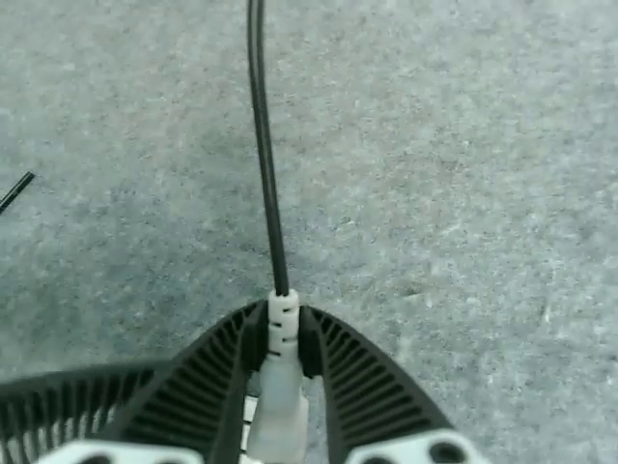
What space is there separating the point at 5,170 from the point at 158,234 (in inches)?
5.54

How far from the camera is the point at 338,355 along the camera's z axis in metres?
0.102

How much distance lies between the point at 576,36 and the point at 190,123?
0.779 ft

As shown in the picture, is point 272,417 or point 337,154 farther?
point 337,154

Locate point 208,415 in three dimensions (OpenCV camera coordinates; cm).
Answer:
(-2.2, 3.5, 8.5)

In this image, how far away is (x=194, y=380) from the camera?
8.9cm

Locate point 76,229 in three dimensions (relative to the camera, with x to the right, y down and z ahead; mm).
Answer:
(-153, -2, 275)

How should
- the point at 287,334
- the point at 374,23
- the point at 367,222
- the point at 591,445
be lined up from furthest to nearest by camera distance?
the point at 374,23
the point at 367,222
the point at 591,445
the point at 287,334

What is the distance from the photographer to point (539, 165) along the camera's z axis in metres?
0.227

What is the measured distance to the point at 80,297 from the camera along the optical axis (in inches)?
10.10

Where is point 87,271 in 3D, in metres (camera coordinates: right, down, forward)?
(-0.140, 0.023, 0.262)

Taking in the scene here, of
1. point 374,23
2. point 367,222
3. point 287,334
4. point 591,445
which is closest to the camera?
point 287,334

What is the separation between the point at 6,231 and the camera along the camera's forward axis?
11.28 inches

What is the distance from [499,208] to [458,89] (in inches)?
3.03

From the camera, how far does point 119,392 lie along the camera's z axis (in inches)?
4.32

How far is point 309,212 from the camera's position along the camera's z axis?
0.245m

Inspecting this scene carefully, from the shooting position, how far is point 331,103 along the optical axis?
0.268 m

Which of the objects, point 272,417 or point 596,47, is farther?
point 596,47

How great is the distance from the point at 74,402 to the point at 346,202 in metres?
0.167

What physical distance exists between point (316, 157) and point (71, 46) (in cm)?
22.9

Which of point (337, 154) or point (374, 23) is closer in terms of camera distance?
point (337, 154)

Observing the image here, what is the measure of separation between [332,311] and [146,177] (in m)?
0.150

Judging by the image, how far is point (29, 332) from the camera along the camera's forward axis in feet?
0.842
